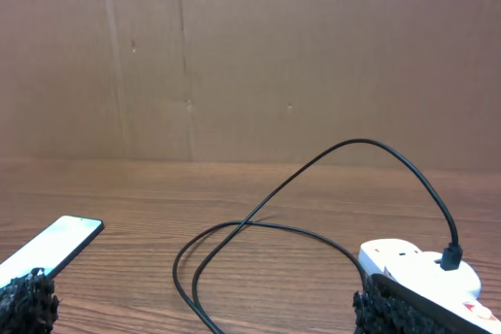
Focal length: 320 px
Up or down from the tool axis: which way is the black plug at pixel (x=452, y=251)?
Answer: Down
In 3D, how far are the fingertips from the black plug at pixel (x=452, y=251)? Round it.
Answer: Approximately 26 cm
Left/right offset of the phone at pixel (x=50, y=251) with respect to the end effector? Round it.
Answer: Left by 21 cm
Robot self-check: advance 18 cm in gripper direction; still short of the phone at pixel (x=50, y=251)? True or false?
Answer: True
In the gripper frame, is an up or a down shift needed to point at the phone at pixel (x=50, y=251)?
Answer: Down
